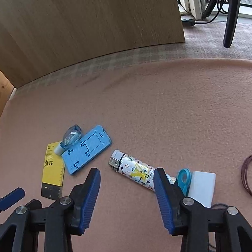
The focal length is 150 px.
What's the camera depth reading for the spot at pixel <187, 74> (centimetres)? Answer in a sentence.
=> It's roughly 20.5 cm from the lens.
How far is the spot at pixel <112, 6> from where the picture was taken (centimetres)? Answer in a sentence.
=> The depth is 20.7 cm.
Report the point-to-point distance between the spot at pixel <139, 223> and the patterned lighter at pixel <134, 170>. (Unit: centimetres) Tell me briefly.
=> Around 6.2 cm, point to point.
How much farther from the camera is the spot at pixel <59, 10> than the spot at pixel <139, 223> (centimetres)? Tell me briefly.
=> Roughly 6.9 cm farther from the camera.
